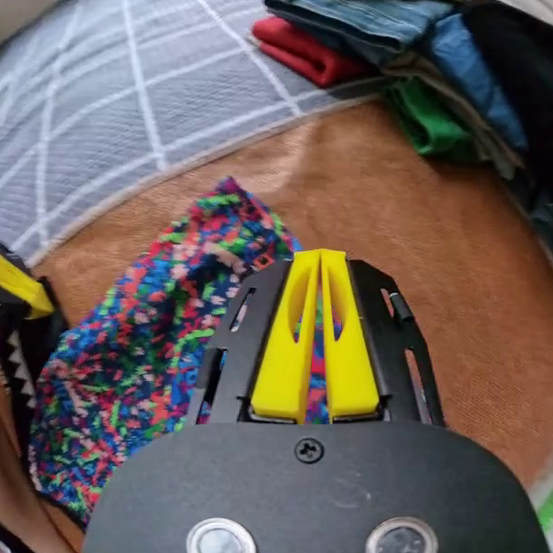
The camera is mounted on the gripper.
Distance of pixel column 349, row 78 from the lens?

0.396 m

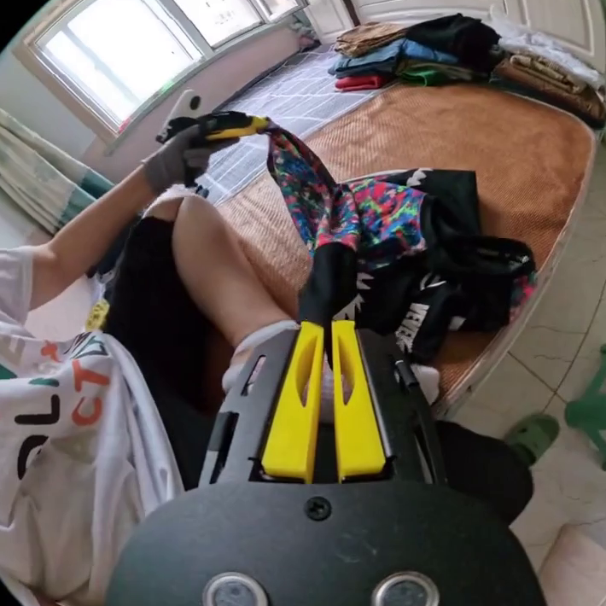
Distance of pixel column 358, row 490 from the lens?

0.043 m

